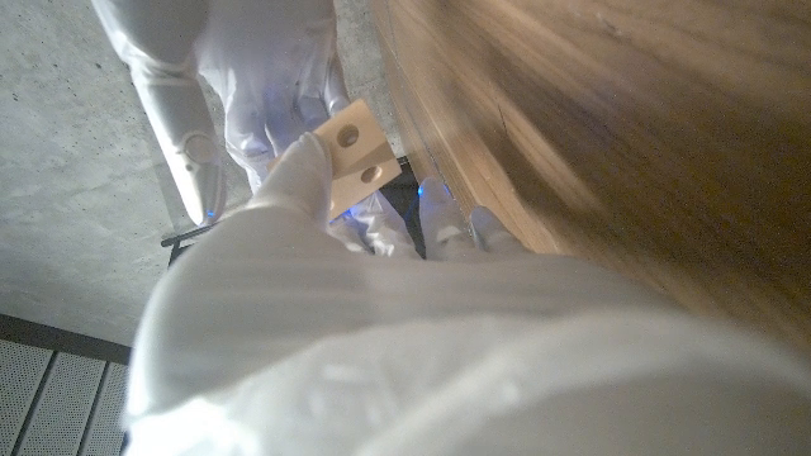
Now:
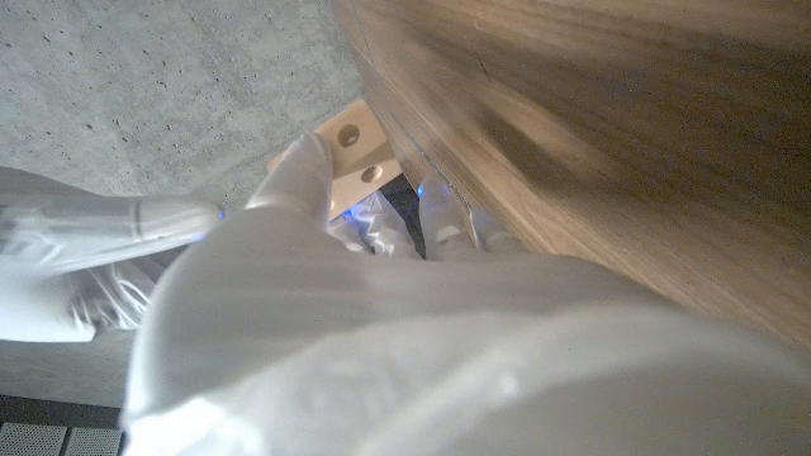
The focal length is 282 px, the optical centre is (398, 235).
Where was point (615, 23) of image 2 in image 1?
[629, 151]
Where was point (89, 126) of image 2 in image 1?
[98, 65]
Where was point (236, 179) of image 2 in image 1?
hidden
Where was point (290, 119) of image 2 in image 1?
hidden
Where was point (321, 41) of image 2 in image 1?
[347, 16]
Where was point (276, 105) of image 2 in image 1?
hidden
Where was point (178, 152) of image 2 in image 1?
hidden
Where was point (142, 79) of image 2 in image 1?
hidden
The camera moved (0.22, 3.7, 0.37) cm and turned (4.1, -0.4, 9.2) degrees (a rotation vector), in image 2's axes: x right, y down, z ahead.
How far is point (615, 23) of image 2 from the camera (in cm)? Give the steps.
Match in image 1: (629, 151)
Lens distortion: small, but non-square pixels can throw off triangulation
Depth ≈ 10.4 cm
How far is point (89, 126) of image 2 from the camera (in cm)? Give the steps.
Match in image 1: (98, 65)
Lens distortion: small, but non-square pixels can throw off triangulation
Depth ≈ 60.9 cm
